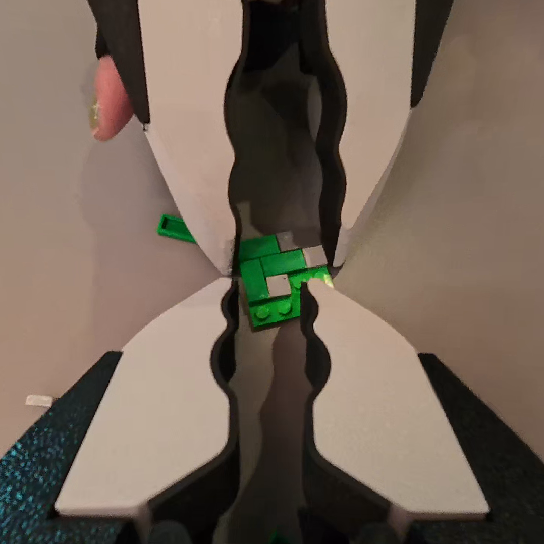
I'm trying to figure out if point <495, 139> or point <431, 2> is closer to the camera. Which? point <431, 2>
Along the viewing direction, how far away is point <260, 361>? [m] 0.141
Straight-line distance, point <431, 2> to point <260, 361>? [m] 0.117
i need the depth for point <40, 449>
[m] 0.068
Let me check the distance from point <40, 449> to point <495, 139>. [m] 0.204
